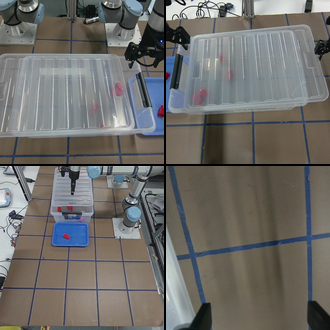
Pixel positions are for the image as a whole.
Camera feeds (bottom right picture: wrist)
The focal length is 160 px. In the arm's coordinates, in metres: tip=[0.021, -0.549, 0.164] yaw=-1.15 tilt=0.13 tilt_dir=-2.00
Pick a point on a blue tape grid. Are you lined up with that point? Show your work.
Blue tape grid: at (249, 246)
Where the gripper would land: (245, 259)
Offset right in the picture ≈ 0.009 m
Offset up in the picture ≈ 0.027 m
Picture right, in the arm's axes = (cos(yaw), sin(yaw)) = (cos(-1.15), sin(-1.15)) = (0.408, -0.913)
Picture up, in the arm's axes = (-sin(yaw), cos(yaw)) = (0.913, 0.408)
Move = offset right × picture right + offset up × picture up = 0.009 × (0.408, -0.913) + 0.027 × (0.913, 0.408) = (0.028, 0.003) m
Goal = tip + move = (0.021, -0.549) + (0.028, 0.003) = (0.049, -0.546) m
Distance to move = √(0.028² + 0.003²) = 0.028 m
Lined up (within 0.02 m)? 0.028 ≥ 0.02, so no
